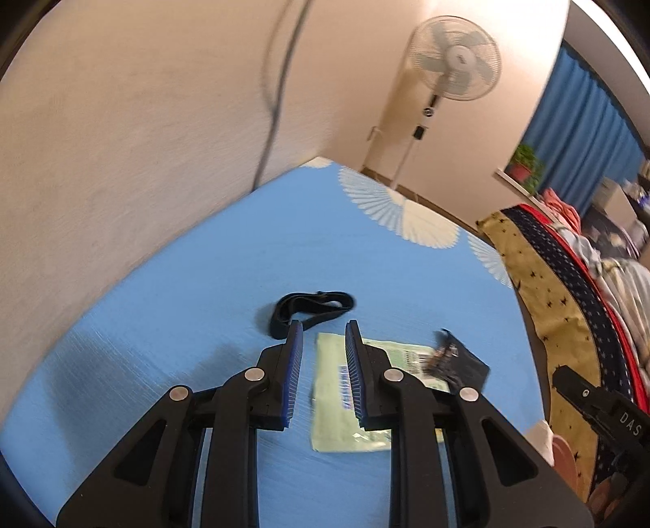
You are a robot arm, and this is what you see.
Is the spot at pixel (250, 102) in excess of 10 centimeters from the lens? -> Yes.
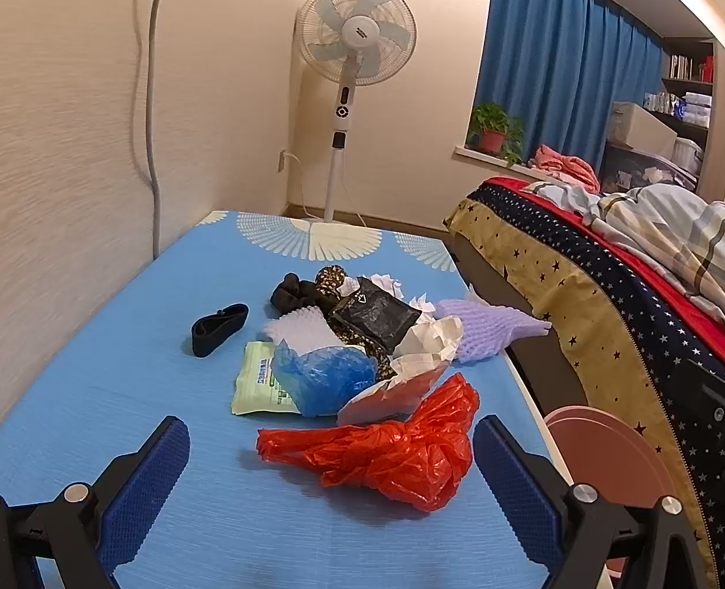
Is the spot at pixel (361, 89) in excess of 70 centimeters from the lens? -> Yes.
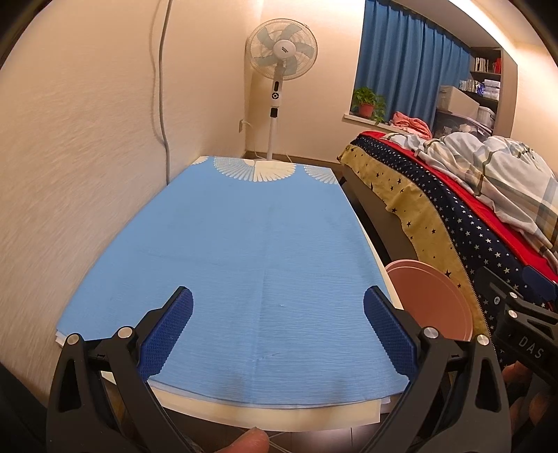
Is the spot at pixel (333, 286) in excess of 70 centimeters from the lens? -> No.
